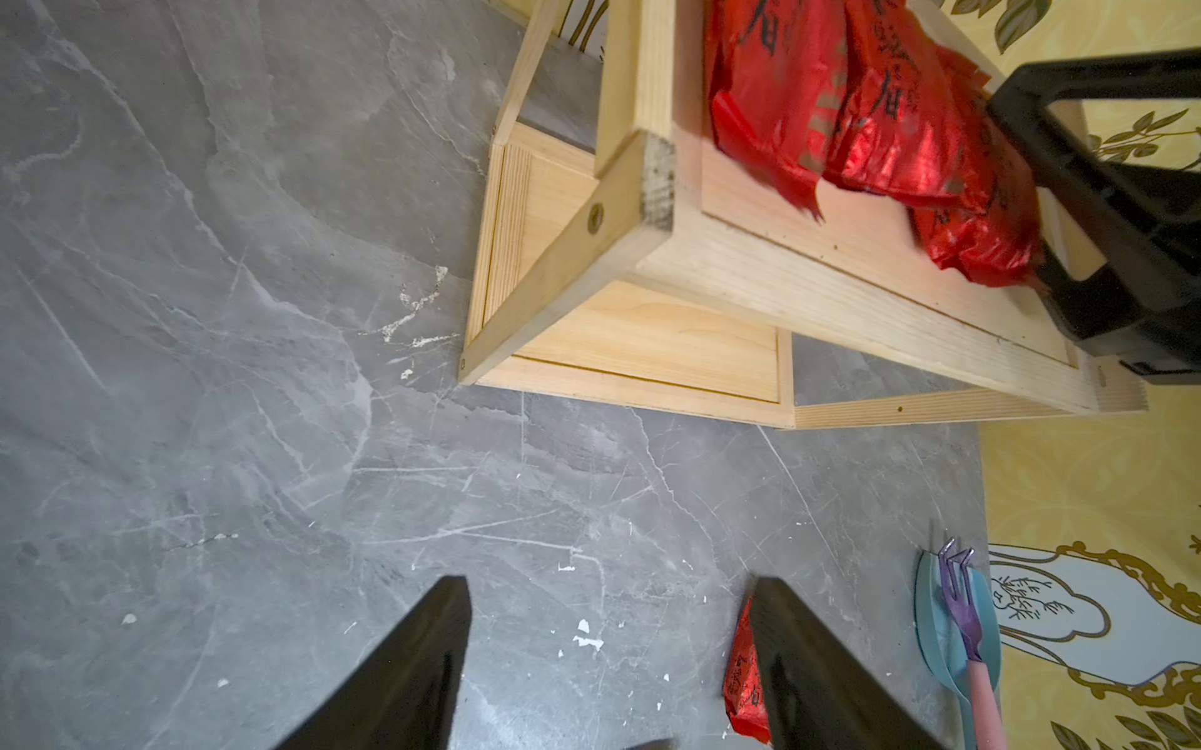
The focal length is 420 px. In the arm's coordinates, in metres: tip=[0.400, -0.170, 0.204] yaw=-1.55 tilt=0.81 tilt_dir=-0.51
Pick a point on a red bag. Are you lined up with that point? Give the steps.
Red bag: pixel (744, 689)
Where the gripper would land, going straight down: (456, 508)
Gap right in the image ≈ 0.216 m
Gap up in the image ≈ -0.133 m
Image right, in the arm's axes = (cos(yaw), sin(yaw)) = (cos(-1.55), sin(-1.55)) = (0.021, -1.000)
Image up, in the arm's axes = (-sin(yaw), cos(yaw)) = (1.000, 0.021)
Move = gap right · image right + gap up · image up = 0.216 · (0.021, -1.000) + (-0.133) · (1.000, 0.021) = (-0.128, -0.219) m
Target = tip + move = (0.400, -0.170) + (-0.128, -0.219) = (0.272, -0.389) m
Length of the move = √((-0.128)² + (-0.219)²) = 0.254 m
Lined up (within 0.02 m)? 0.254 ≥ 0.02, so no
